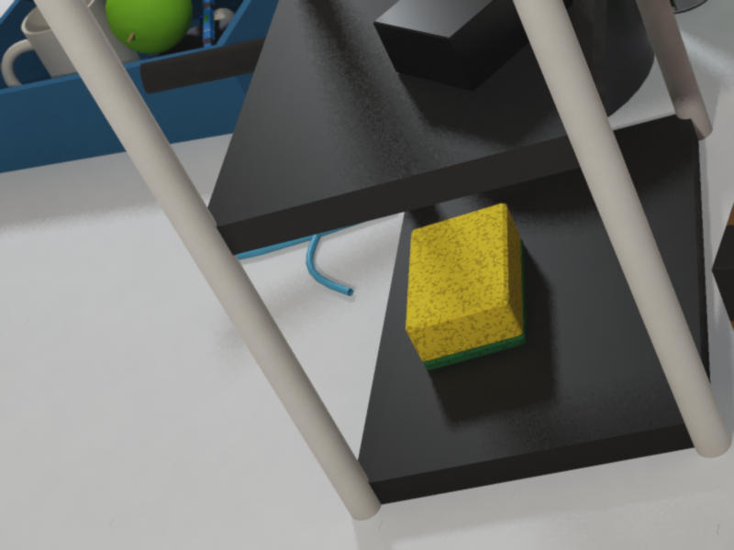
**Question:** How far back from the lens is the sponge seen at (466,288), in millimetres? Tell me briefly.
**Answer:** The camera is 849mm from the sponge seen at (466,288).

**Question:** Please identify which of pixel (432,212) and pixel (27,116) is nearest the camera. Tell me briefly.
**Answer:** Pixel (432,212) sits closer.

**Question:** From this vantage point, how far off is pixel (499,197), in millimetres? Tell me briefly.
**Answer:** Somewhere near 961mm.

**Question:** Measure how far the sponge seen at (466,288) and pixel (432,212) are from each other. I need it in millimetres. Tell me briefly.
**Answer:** Looks like 139mm.

